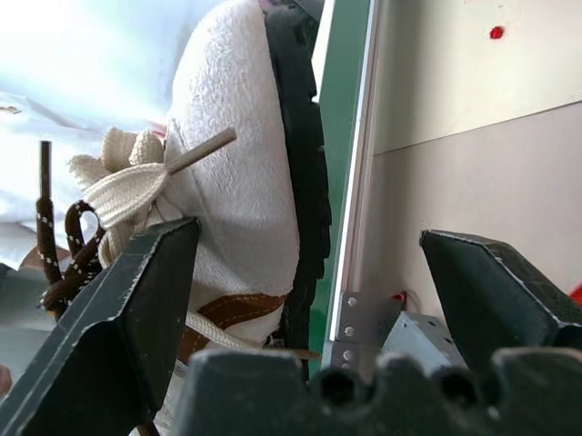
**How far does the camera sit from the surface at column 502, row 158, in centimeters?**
25.0 cm

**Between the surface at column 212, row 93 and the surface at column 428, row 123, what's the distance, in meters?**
0.280 m

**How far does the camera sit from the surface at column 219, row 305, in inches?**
4.3 in

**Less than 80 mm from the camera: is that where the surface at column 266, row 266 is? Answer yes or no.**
No

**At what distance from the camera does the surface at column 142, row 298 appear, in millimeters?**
63 mm

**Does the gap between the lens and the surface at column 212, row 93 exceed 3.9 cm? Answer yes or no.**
Yes

